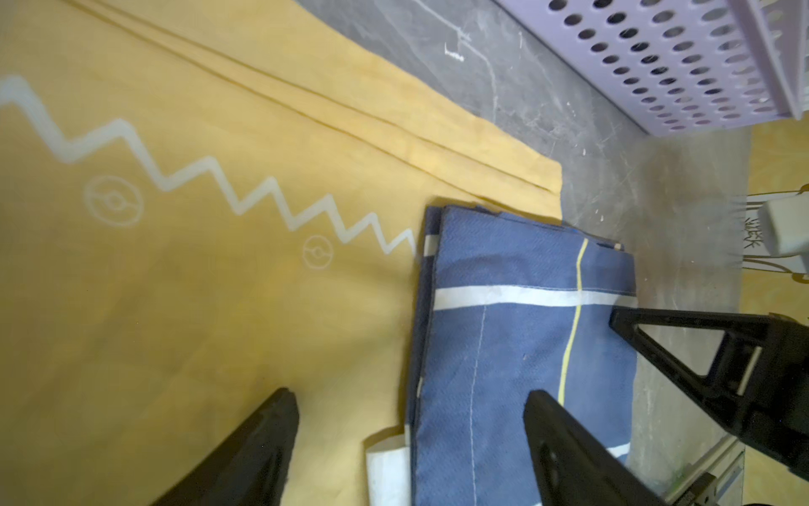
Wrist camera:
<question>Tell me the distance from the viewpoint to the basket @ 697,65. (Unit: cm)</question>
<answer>~17.2 centimetres</answer>
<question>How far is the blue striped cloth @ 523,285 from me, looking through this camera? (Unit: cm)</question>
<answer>~14.2 centimetres</answer>
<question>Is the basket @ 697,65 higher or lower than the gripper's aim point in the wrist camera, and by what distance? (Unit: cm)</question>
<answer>Up: 10.2 centimetres</answer>
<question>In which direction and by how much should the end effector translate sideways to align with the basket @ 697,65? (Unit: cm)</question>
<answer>Right: 17.8 centimetres</answer>
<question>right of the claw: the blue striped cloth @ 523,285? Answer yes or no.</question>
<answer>Yes</answer>
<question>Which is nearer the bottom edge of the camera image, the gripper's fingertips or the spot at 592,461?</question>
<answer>The spot at 592,461</answer>
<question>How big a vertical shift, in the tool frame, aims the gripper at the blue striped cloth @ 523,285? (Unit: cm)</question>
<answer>Up: 0.7 centimetres</answer>
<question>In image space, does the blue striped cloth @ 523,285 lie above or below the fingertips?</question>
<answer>Above</answer>
